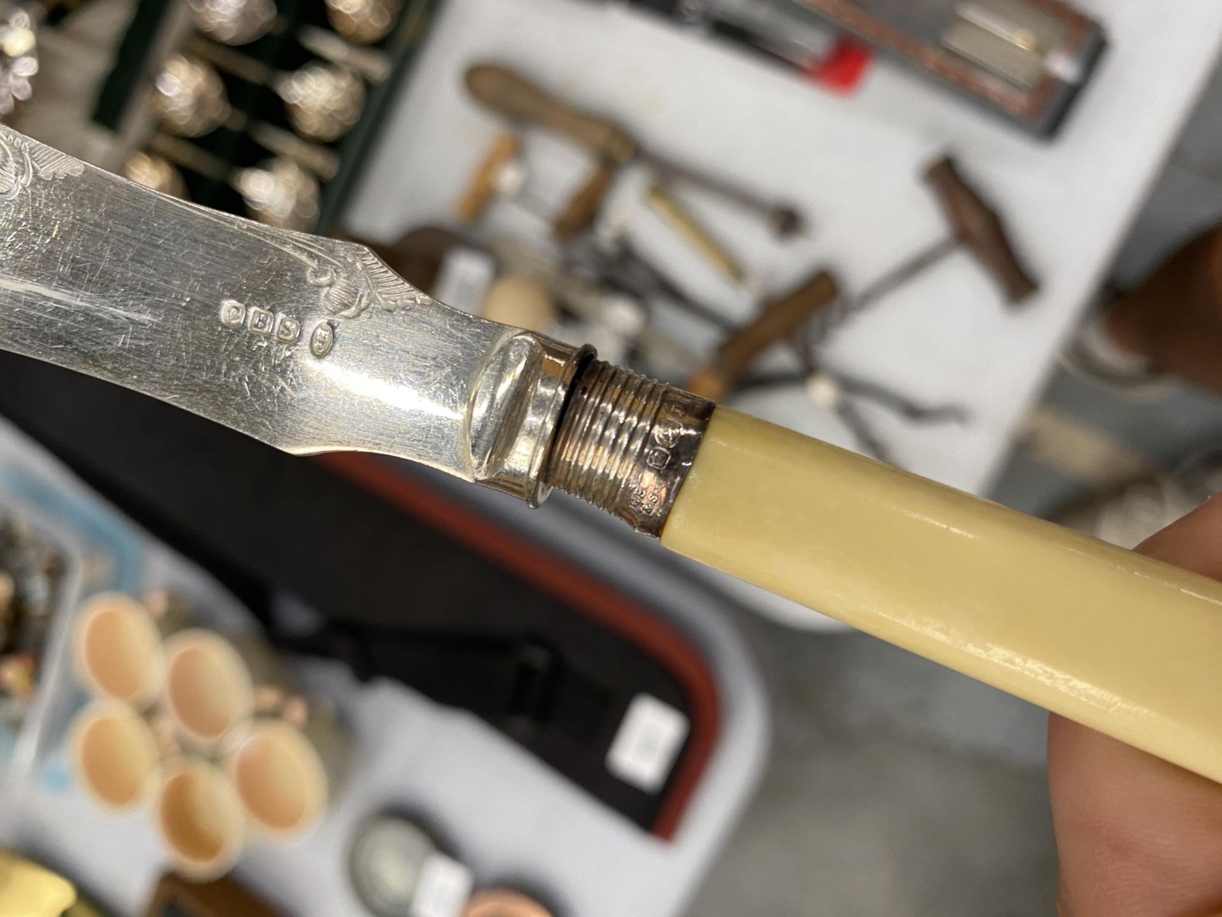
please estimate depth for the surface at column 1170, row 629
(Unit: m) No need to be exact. Approx. 0.11 m
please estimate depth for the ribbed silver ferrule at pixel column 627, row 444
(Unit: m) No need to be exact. Approx. 0.11 m
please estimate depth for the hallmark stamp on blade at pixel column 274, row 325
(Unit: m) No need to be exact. Approx. 0.12 m
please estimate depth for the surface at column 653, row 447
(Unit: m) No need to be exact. Approx. 0.11 m
